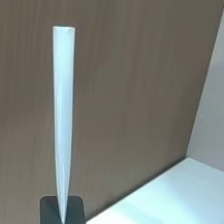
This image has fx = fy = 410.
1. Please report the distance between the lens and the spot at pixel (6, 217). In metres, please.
0.424
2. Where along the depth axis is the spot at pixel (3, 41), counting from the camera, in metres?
0.343
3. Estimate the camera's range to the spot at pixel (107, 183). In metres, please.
0.613
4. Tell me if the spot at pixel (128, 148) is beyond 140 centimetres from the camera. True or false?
False.
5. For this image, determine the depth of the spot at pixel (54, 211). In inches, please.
6.5
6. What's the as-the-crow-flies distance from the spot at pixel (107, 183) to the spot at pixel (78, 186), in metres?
0.086
